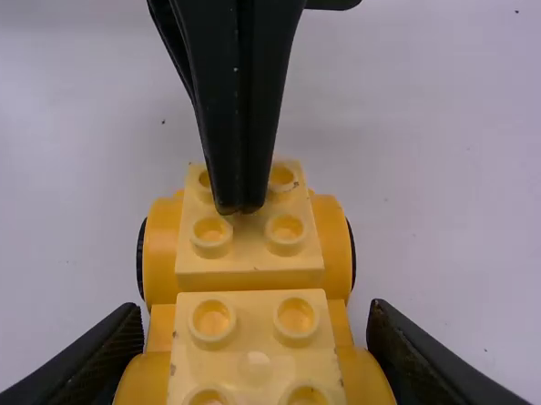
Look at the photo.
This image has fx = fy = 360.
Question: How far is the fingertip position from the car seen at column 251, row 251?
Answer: From the fingertips, the distance to the car seen at column 251, row 251 comes to 1.0 inches.

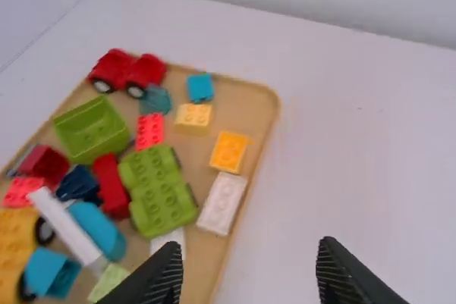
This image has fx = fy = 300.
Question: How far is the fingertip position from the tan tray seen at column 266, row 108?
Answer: From the fingertips, the distance to the tan tray seen at column 266, row 108 comes to 12.1 inches.

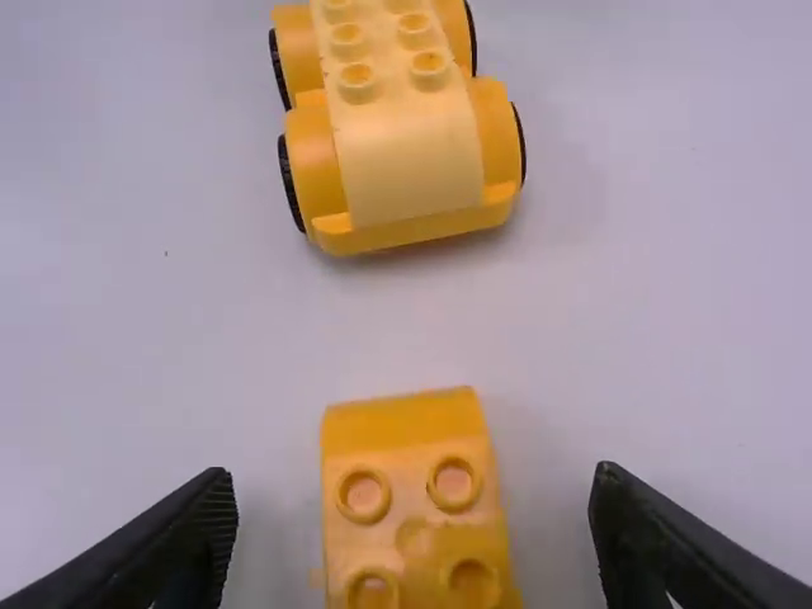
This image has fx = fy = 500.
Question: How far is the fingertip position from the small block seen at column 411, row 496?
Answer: From the fingertips, the distance to the small block seen at column 411, row 496 comes to 0.5 inches.

